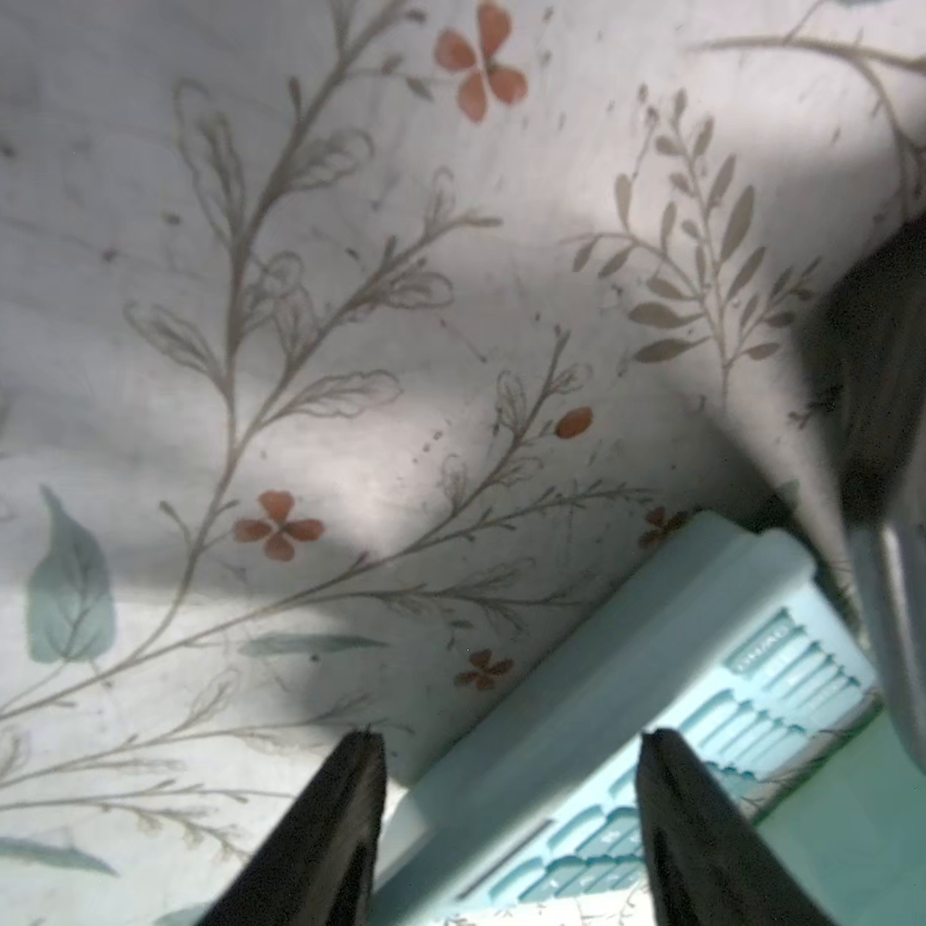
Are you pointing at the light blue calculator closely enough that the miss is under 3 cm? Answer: No
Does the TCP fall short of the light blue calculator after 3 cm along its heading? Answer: No
